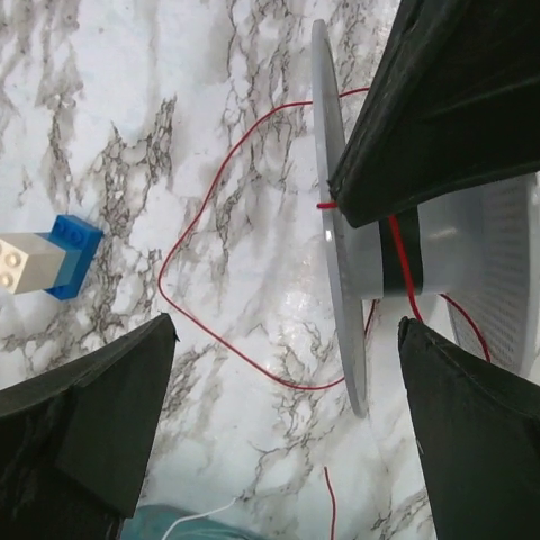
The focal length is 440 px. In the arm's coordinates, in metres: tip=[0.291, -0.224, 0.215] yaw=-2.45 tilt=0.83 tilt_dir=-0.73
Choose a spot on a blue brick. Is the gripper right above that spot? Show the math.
Blue brick: pixel (78, 236)
Spot straight below the gripper: (336, 284)
Offset right in the image: about -0.202 m
Offset up in the image: about 0.038 m
Image right, in the arm's axes = (cos(yaw), sin(yaw)) = (cos(-2.45), sin(-2.45)) = (-0.770, -0.638)
Image up, in the arm's axes = (-sin(yaw), cos(yaw)) = (0.638, -0.770)
Move = offset right * image right + offset up * image up = -0.202 * (-0.770, -0.638) + 0.038 * (0.638, -0.770) = (0.180, 0.100) m
Target = tip + move = (0.291, -0.224) + (0.180, 0.100) = (0.471, -0.124) m
Distance to move = sqrt(0.180^2 + 0.100^2) = 0.206 m
Lined up (within 0.02 m)? 0.206 >= 0.02, so no
